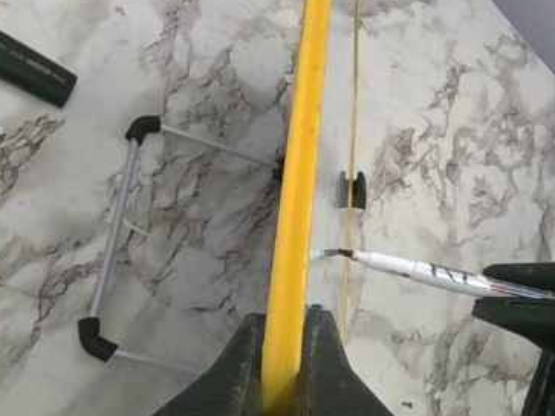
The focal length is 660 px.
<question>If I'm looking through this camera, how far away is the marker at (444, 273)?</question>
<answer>The camera is 29.9 cm from the marker at (444, 273).</answer>
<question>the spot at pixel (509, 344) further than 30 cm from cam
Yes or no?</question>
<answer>yes</answer>
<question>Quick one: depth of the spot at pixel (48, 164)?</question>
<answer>Roughly 37.8 cm from the viewpoint.</answer>
